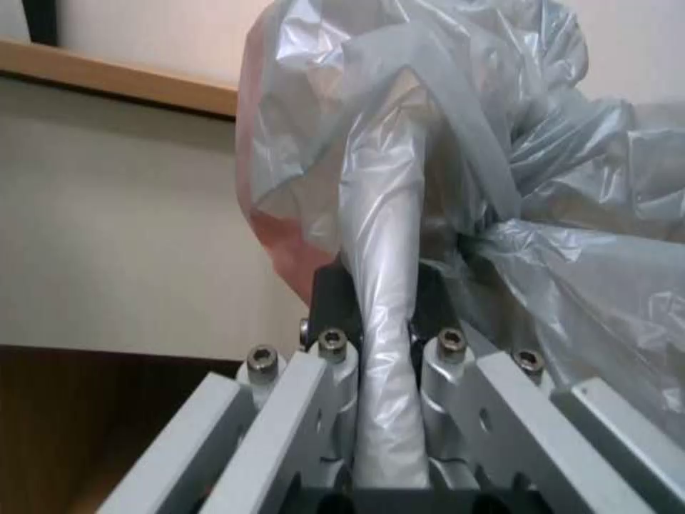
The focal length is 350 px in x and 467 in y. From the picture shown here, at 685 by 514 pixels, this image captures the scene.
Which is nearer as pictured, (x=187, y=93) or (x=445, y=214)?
(x=445, y=214)

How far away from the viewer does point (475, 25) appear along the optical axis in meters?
0.136

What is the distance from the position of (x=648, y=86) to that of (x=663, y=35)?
63 mm

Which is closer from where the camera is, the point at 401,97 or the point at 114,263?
the point at 401,97

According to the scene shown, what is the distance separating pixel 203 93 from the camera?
215 millimetres

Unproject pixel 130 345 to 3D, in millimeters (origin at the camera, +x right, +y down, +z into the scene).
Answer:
(-165, 53, 270)

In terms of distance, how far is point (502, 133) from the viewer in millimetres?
136

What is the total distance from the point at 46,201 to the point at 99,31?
367mm

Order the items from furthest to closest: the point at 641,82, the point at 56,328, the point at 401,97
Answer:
the point at 641,82, the point at 56,328, the point at 401,97

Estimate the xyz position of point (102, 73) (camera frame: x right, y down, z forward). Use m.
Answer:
(-0.142, -0.081, 0.204)

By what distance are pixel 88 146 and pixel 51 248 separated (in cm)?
6.4

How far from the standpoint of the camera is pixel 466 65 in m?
0.130

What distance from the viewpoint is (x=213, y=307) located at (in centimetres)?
27.3

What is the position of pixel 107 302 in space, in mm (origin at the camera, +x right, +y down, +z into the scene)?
(-177, 26, 259)

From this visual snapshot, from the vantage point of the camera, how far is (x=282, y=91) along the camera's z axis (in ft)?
0.434

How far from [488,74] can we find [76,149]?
0.254m

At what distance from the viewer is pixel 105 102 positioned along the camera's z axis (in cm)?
22.6

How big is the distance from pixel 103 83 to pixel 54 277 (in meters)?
0.118

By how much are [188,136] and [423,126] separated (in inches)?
7.10

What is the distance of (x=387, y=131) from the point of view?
0.121 m

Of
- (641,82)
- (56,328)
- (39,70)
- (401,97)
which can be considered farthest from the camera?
(641,82)

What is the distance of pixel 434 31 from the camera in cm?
12.7
